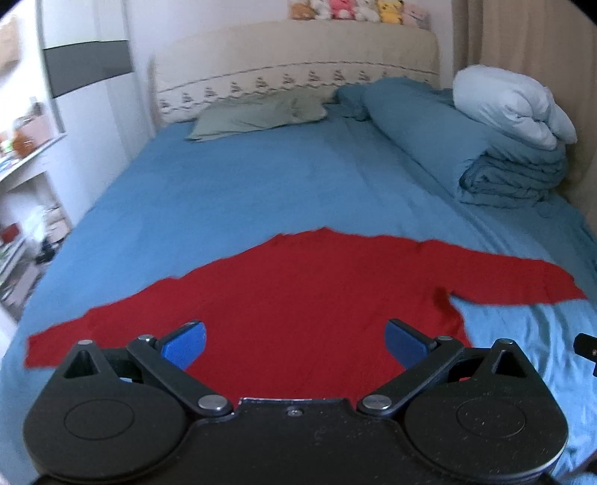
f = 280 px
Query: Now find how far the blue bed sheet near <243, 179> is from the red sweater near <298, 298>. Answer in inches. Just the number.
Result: 19.1
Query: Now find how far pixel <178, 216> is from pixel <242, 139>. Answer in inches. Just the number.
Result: 22.4
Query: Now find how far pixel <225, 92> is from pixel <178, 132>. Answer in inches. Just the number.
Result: 15.1
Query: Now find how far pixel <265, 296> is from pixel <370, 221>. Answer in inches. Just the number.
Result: 11.5
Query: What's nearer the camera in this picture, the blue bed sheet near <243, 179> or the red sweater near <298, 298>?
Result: red sweater
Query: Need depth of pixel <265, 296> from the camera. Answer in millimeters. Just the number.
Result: 455
